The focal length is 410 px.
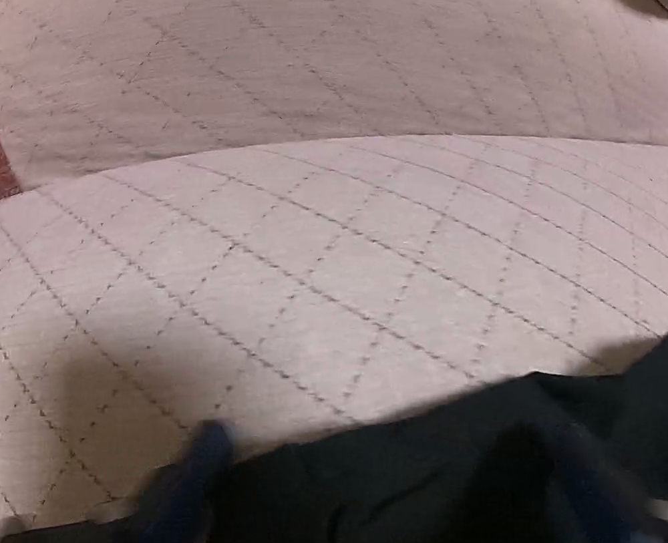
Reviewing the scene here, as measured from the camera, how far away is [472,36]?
0.213 m

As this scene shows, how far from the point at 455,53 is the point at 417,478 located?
0.762 ft

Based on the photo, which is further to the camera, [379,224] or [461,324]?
[379,224]

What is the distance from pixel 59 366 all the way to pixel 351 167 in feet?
0.544

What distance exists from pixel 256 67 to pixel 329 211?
0.098 m

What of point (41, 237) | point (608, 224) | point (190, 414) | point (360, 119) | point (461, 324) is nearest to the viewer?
point (190, 414)

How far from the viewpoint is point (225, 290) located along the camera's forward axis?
0.153 meters

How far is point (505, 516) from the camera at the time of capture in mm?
93

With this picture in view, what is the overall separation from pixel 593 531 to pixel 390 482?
5.4 centimetres

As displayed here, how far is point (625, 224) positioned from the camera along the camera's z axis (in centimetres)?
19.8

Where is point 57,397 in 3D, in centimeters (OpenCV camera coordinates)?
(-10.2, 4.2, 12.0)

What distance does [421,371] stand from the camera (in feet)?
0.440

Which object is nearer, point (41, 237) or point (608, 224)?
point (41, 237)

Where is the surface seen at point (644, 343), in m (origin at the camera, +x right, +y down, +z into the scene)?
(0.138, 0.030, 0.143)

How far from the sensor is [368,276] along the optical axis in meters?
0.160

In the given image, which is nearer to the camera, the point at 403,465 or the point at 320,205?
the point at 403,465

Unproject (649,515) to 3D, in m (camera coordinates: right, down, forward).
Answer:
(0.062, 0.049, 0.053)

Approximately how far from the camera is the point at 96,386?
0.124 m

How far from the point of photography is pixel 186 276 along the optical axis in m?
0.157

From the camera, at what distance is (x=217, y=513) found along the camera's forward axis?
3.60 inches

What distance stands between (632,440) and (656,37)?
0.323m

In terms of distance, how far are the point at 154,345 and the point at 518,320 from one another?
13.8 centimetres

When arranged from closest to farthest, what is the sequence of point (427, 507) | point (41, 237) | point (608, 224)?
point (427, 507) → point (41, 237) → point (608, 224)
